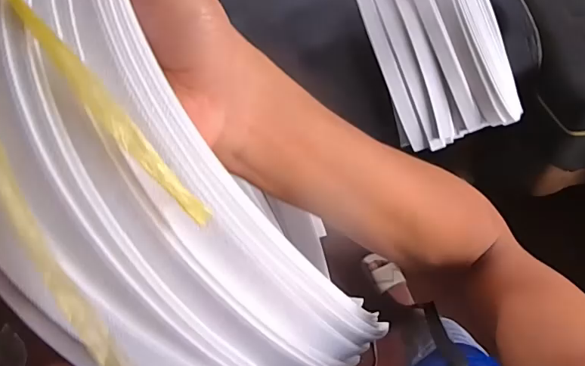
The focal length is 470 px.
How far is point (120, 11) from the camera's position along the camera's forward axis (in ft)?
0.504

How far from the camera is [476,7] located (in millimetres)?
614

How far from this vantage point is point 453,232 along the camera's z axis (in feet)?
0.922

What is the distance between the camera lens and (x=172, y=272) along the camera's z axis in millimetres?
174

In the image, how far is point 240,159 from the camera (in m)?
0.209

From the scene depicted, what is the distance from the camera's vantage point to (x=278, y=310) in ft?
0.707

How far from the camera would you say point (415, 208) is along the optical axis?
26.7 cm

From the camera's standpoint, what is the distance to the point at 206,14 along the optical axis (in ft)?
0.556

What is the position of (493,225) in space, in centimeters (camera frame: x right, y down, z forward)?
(13.6, 3.1, 29.6)

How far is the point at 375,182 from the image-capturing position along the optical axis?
0.250m

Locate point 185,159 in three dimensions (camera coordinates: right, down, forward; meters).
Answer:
(-0.038, -0.008, 0.165)

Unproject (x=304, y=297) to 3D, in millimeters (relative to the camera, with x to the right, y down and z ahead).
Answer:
(5, 57, 227)
